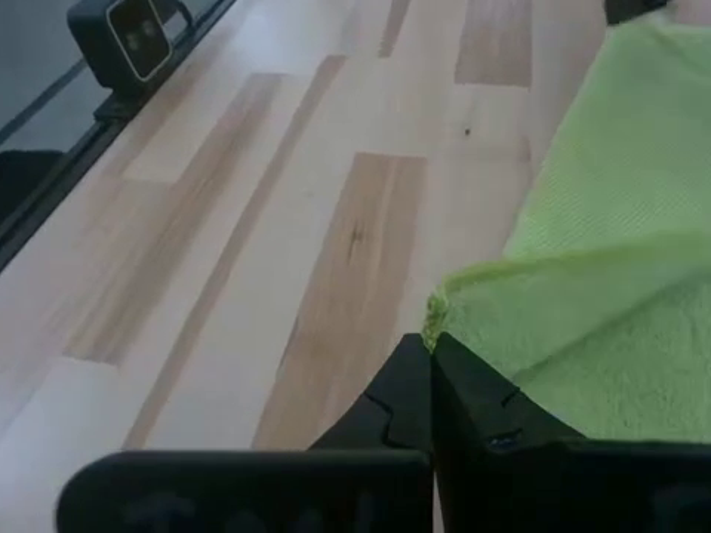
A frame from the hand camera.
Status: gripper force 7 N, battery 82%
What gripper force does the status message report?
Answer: 7 N
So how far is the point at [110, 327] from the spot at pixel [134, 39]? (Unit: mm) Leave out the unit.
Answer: 183
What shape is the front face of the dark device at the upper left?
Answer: Roughly square, with rounded corners
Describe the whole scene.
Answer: A wooden tabletop made of light and darker strips fills most of the view, with a lime-green cloth spread over its right side. Black gripper fingers reach in from the bottom and meet at the cloth's corner. A small dark device sits at the table's edge in the upper left.
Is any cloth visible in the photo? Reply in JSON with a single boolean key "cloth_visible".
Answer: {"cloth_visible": true}
